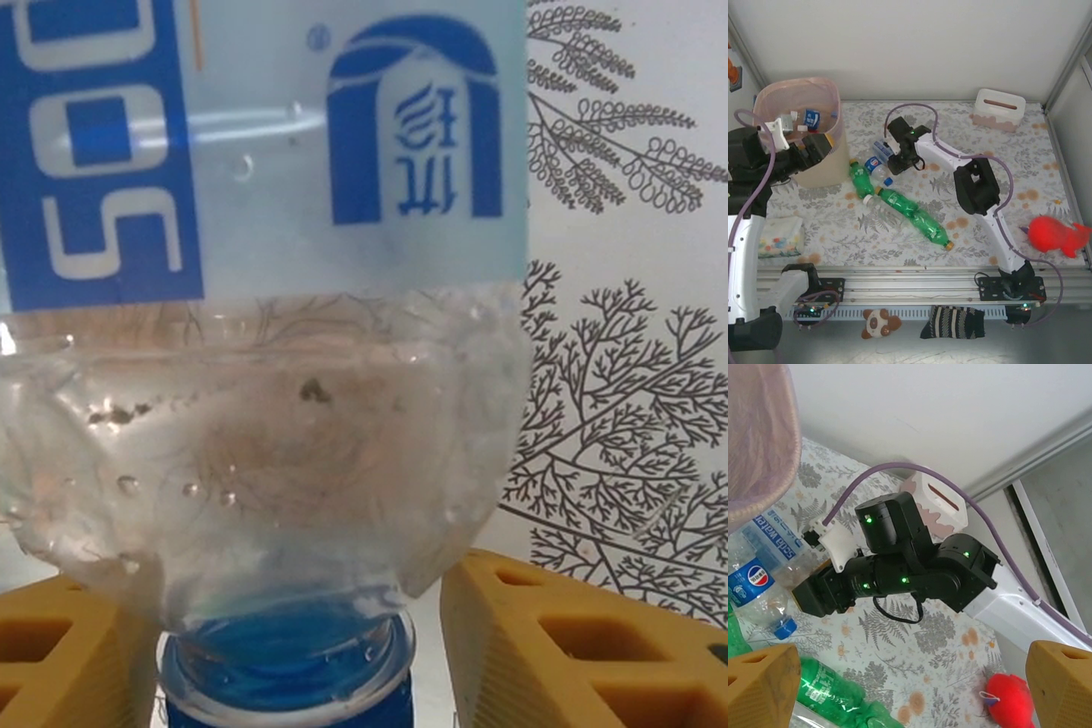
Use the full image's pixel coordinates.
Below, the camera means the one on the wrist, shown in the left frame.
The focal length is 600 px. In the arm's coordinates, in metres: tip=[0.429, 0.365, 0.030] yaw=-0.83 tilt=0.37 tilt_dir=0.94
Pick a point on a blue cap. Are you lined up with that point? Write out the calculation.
Blue cap: at (285, 685)
Going straight down, the gripper lands at: (303, 580)
Offset right in the image ~ -0.002 m
Offset up in the image ~ -0.006 m
Image right, in the arm's axes = (cos(yaw), sin(yaw)) = (cos(-0.83), sin(-0.83)) = (0.675, -0.738)
Image up, in the arm's axes = (-sin(yaw), cos(yaw)) = (0.738, 0.675)
Move = offset right * image right + offset up * image up = -0.002 * (0.675, -0.738) + (-0.006) * (0.738, 0.675) = (-0.006, -0.003) m
Goal = tip + move = (0.429, 0.365) + (-0.006, -0.003) = (0.423, 0.362) m
Distance to move = sqrt((-0.006)**2 + (-0.003)**2) = 0.007 m
Lined up (within 0.02 m)? 0.007 < 0.02, so yes
